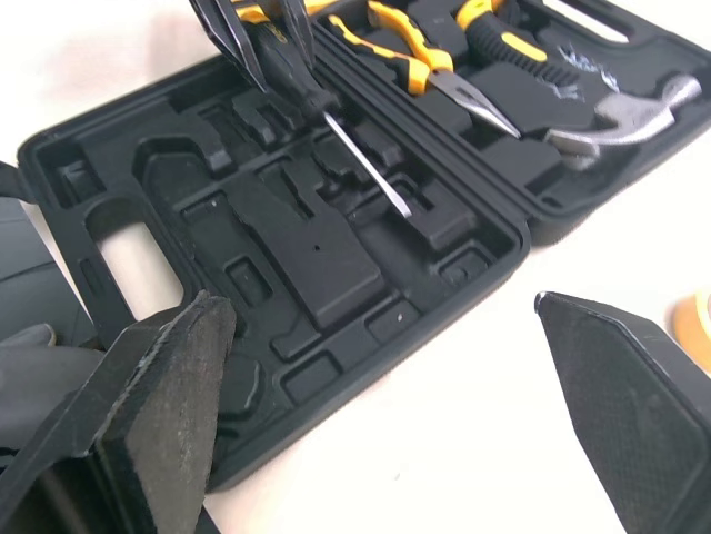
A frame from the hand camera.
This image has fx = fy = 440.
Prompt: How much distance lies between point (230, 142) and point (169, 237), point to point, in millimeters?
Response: I'd say 80mm.

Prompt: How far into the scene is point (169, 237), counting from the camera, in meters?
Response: Approximately 0.214m.

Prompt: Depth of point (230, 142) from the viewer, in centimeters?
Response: The depth is 26.4cm.

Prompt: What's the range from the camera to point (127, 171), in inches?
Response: Somewhere near 9.6in.

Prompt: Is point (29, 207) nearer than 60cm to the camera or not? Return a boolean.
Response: true

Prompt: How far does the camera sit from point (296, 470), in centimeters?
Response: About 18.0cm.

